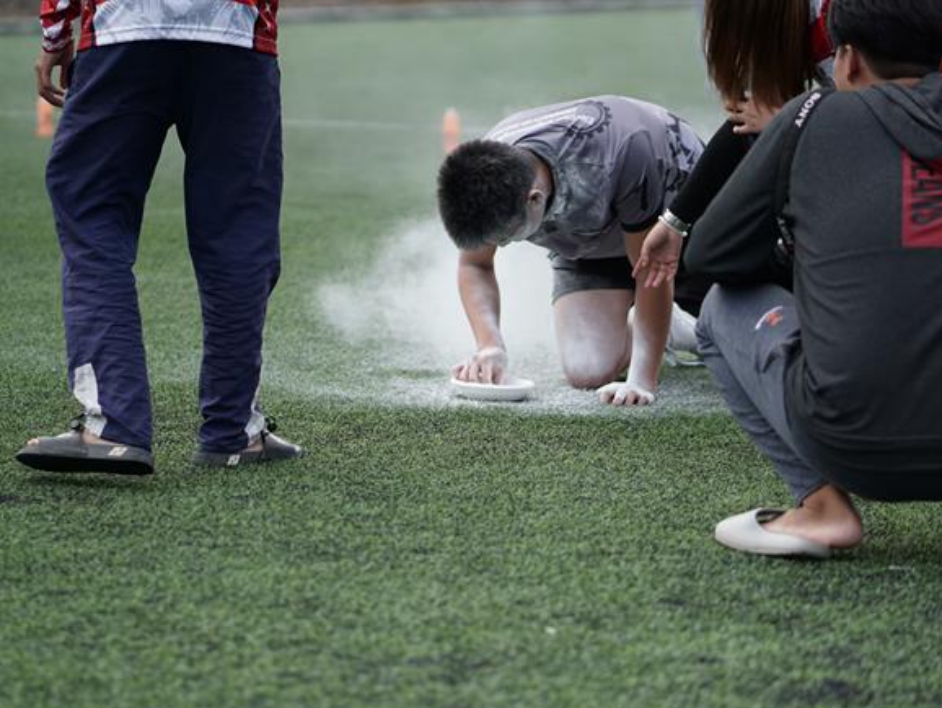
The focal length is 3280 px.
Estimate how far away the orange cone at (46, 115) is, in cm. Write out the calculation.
Endpoints: (43, 99), (42, 138)
Real size ≈ 25.0 cm
Size in the image = √((43 − 42)² + (138 − 99)²) = 39 px
Depth = focal length × real size ÷ size in the image = 3280 × 25.0 ÷ 39 = 2102.6 cm
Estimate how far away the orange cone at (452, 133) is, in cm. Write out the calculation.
Endpoints: (450, 107), (450, 152)
Real size ≈ 27.2 cm
Size in the image = 152 − 107 = 45 px
Depth = focal length × real size ÷ size in the image = 3280 × 27.2 ÷ 45 = 1982.6 cm
